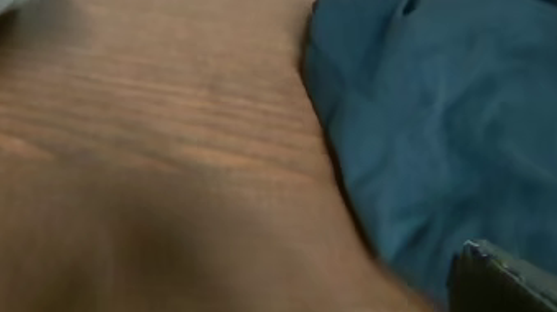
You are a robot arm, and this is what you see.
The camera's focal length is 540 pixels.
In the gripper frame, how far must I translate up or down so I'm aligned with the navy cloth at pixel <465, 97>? The gripper's vertical error to the navy cloth at pixel <465, 97>, expressed in its own frame, is 8.9 cm down.
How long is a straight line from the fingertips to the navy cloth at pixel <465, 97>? Measured at the fingertips, my distance to the navy cloth at pixel <465, 97> is 30.6 cm.
